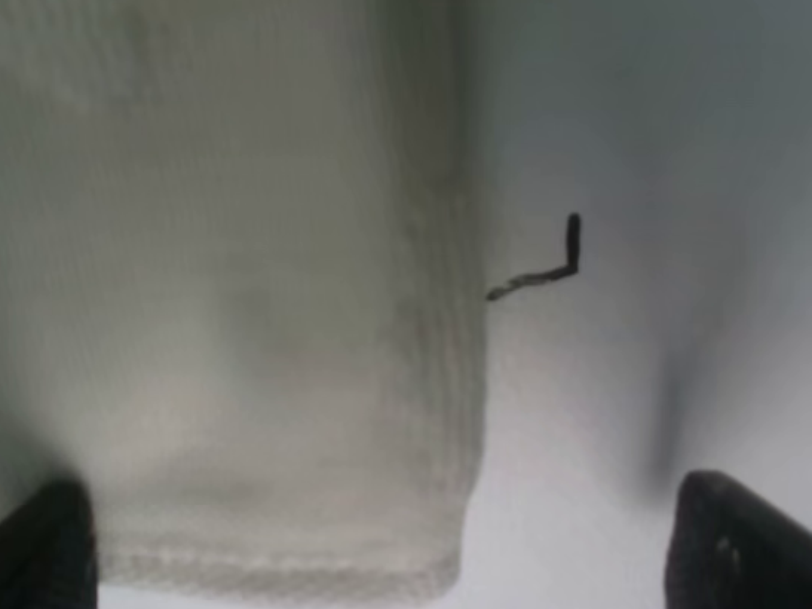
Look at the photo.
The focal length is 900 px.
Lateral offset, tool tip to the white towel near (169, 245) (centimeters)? Left 2.7 cm
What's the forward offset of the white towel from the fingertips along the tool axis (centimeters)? 1.3 cm
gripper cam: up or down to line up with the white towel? Up
